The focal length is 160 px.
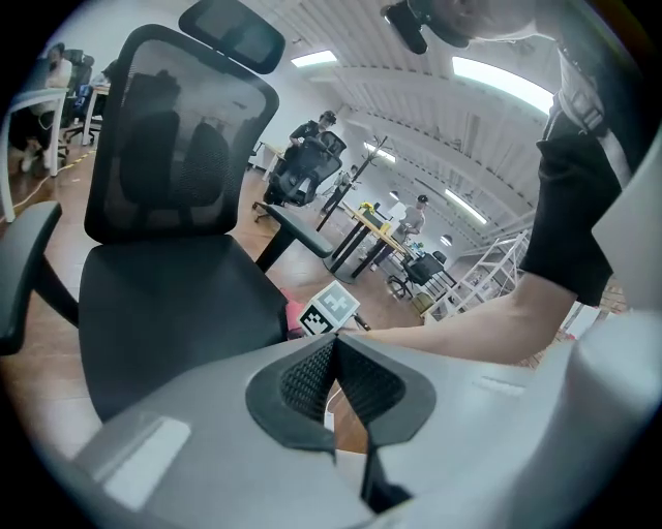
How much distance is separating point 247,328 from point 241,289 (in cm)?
10.9

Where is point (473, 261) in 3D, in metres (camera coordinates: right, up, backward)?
(3.839, -0.012, -3.449)

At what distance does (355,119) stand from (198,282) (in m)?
4.71

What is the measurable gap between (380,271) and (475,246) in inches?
126.60

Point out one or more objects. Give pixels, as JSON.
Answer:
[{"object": "seat", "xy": [175, 309]}]

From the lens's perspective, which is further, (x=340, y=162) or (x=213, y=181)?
(x=340, y=162)

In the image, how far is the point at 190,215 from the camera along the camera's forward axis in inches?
13.77

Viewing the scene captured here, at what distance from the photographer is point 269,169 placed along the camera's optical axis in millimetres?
2874

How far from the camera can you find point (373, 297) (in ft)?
6.60

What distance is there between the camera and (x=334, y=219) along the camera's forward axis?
3.37 meters

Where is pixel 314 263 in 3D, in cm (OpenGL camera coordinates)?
(-20.3, -2.8, -173.6)

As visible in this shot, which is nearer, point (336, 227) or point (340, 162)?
point (340, 162)

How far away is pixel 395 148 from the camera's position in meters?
3.65

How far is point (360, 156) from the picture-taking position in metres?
3.65

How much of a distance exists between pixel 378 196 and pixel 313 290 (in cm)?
404.6

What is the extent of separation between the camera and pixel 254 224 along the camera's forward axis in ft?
5.14

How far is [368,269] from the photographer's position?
263.7 cm

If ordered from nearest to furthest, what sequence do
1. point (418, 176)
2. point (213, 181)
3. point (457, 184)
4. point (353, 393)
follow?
point (353, 393)
point (213, 181)
point (457, 184)
point (418, 176)
